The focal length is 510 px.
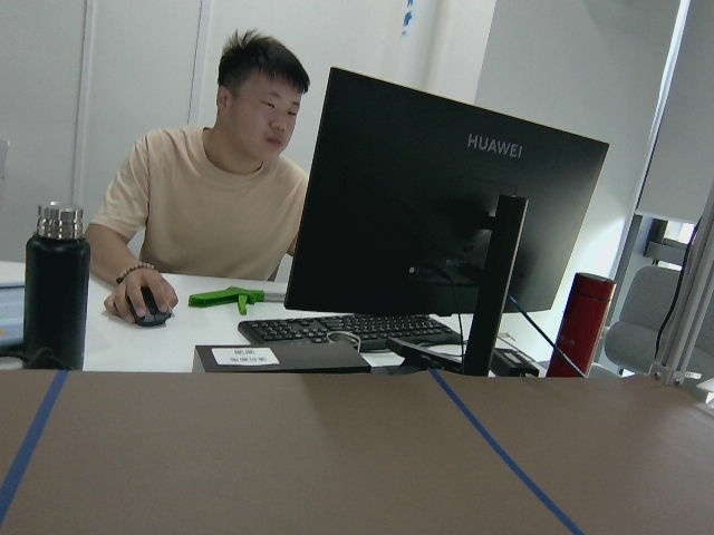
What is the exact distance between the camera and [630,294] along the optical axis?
2.02 metres

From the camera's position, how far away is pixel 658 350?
0.75 m

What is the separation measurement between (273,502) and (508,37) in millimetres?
1866

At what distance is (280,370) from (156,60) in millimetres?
1780

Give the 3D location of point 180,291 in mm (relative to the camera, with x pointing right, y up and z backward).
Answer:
(-369, -54, -1073)

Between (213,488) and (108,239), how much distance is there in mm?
872

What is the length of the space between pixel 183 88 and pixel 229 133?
1105 millimetres

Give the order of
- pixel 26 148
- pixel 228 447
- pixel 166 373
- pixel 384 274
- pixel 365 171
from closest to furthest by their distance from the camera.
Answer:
pixel 228 447
pixel 166 373
pixel 365 171
pixel 384 274
pixel 26 148

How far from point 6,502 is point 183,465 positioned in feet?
0.37

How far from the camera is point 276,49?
1.06 meters

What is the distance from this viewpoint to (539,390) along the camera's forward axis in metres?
0.66

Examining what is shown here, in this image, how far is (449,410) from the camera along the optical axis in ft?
1.83

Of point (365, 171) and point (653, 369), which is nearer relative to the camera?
point (365, 171)

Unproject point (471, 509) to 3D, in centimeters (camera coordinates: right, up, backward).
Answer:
(9.0, -19.2, -40.4)

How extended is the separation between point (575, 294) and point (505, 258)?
0.684 feet

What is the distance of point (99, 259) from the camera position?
1059 mm

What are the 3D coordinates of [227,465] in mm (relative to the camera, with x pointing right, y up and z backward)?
(-102, -157, -404)

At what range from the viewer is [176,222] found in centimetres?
118.5

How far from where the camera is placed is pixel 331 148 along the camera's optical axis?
2.046 feet

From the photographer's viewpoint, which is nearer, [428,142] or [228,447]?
[228,447]

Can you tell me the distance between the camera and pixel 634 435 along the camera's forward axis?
58.0 cm

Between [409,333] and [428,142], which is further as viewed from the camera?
[409,333]

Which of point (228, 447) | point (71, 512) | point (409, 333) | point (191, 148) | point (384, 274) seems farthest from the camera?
point (191, 148)
